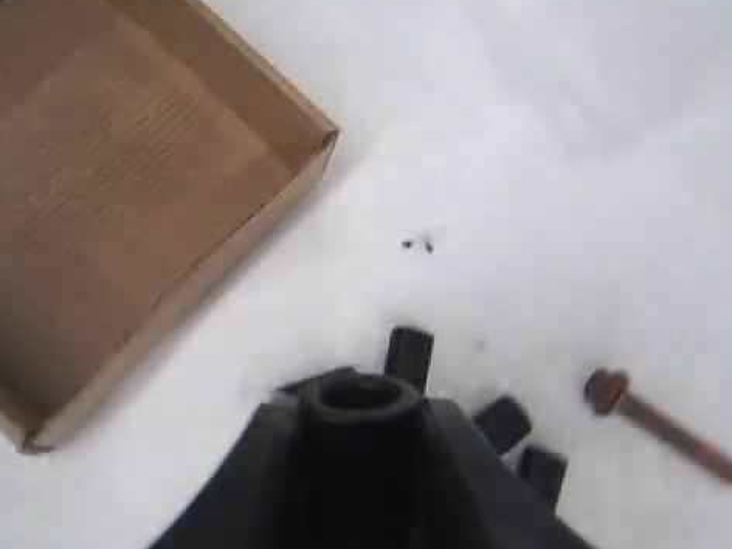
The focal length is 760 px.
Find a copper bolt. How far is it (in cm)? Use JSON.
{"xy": [607, 388], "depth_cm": 34.9}
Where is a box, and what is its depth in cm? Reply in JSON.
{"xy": [76, 148], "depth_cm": 34.2}
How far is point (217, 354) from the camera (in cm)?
32.6
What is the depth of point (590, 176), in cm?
38.4
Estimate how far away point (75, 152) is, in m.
0.341
